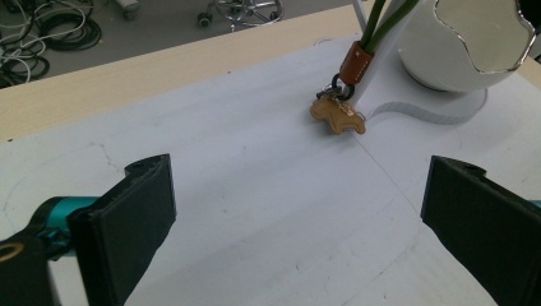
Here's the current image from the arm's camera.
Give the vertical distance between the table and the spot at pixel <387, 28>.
It's 4 inches up.

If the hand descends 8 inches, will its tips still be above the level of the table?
no

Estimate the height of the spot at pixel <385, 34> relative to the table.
Its height is 4 inches.

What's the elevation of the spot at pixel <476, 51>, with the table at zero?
Its height is 2 inches.

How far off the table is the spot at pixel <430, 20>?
Its height is 3 inches.

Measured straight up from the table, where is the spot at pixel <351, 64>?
It's 3 inches up.

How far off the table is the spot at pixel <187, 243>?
It's 0 inches up.

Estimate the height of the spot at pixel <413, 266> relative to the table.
Its height is 0 inches.

